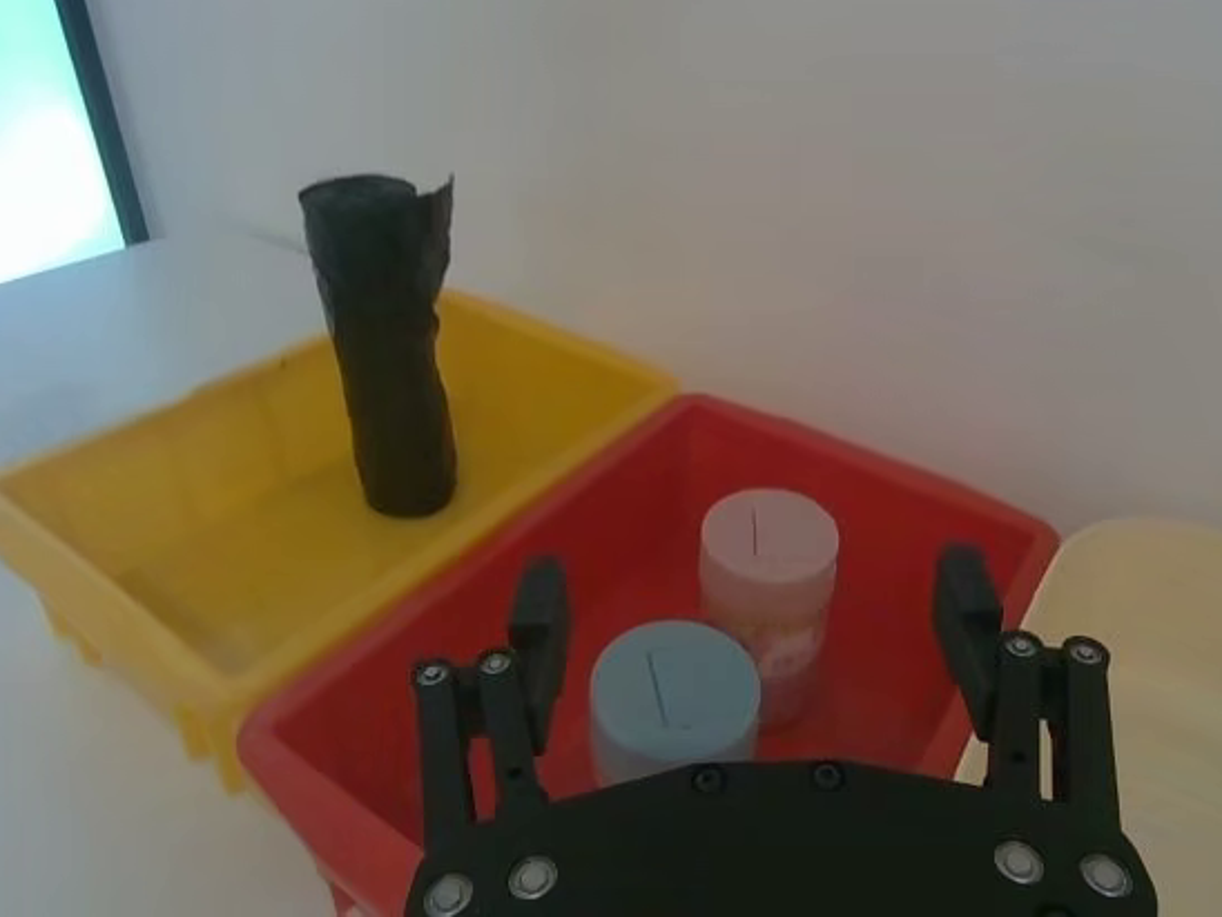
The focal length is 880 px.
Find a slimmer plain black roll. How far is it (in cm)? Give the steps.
Pixel: (391, 349)
Edge pixels: (375, 174), (381, 511)
Span in pixels = sqrt((381 - 375)**2 + (511 - 174)**2) = 337 px
Real span ~ 16.2 cm
Distance from the camera = focal length * real span / span in pixels = 880 * 16.2 / 337 = 42.3 cm
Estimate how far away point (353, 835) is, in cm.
22.5
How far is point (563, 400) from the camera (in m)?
0.463
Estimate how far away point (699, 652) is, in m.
0.265
